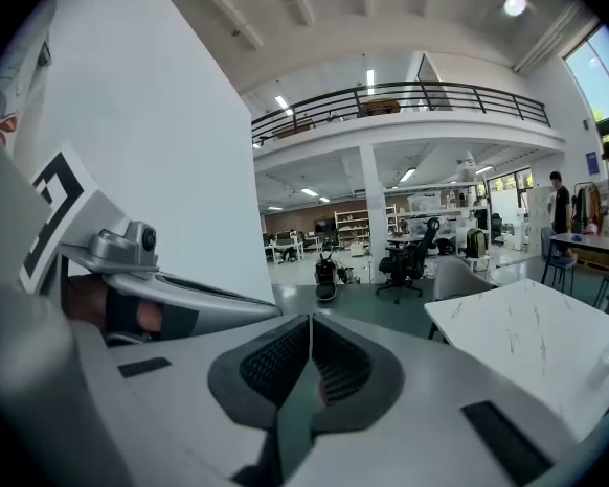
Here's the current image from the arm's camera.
Between the spot at pixel x=355, y=343 and the spot at pixel x=435, y=205, which is at greater depth? It would be the spot at pixel x=435, y=205.
Between the spot at pixel x=442, y=325 and the spot at pixel x=279, y=355, which is at greater depth? It would be the spot at pixel x=442, y=325.
Between the spot at pixel x=244, y=343 and the spot at pixel x=420, y=269, which is at greater depth? It would be the spot at pixel x=420, y=269.
How far does the camera sit from the spot at pixel x=454, y=286? It's roughly 77 cm from the lens.
Estimate the real-world distance between the spot at pixel x=435, y=205 and the spot at pixel x=355, y=343. It's about 293 cm.
I'm wondering how far the spot at pixel x=442, y=325 is from the spot at pixel x=244, y=343. My estimate is 65 cm.
